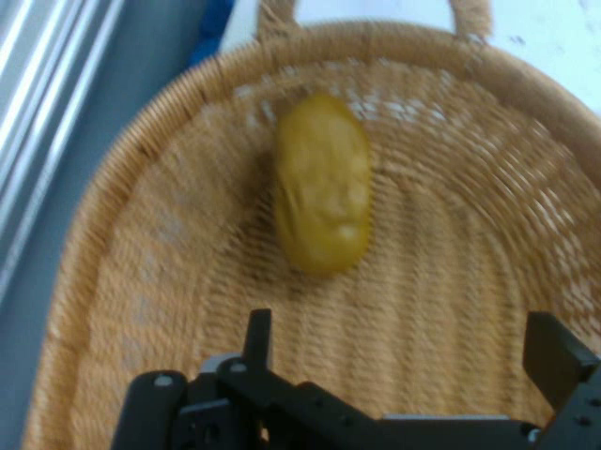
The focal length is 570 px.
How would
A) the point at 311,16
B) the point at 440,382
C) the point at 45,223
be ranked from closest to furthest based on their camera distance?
the point at 440,382
the point at 311,16
the point at 45,223

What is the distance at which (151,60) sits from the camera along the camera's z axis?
60.3cm

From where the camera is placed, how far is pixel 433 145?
1.014 ft

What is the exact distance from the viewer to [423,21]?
371mm

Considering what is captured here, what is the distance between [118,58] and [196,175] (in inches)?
12.04

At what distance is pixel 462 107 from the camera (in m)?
0.29

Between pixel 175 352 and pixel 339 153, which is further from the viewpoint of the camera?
pixel 175 352

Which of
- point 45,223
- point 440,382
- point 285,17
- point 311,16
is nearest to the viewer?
point 285,17

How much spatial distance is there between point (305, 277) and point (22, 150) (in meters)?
0.27

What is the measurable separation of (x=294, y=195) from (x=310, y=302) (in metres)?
0.07

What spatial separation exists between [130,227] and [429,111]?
164 mm

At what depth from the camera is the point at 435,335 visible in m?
0.30

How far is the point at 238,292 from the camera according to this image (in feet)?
1.02

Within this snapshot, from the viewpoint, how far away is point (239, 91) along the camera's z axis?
11.17 inches

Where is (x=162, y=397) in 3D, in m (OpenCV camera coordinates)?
(-0.028, 0.035, 0.115)

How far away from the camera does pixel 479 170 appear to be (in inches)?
11.97

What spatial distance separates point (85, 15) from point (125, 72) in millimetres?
98

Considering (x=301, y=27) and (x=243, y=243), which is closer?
(x=301, y=27)

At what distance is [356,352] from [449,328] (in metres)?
0.05

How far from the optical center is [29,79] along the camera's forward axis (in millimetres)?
436

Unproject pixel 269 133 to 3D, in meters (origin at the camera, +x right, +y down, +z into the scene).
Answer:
(-0.017, -0.049, 0.307)

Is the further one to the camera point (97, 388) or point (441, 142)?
point (441, 142)

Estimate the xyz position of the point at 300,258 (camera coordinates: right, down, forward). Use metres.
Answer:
(0.000, 0.016, 0.269)
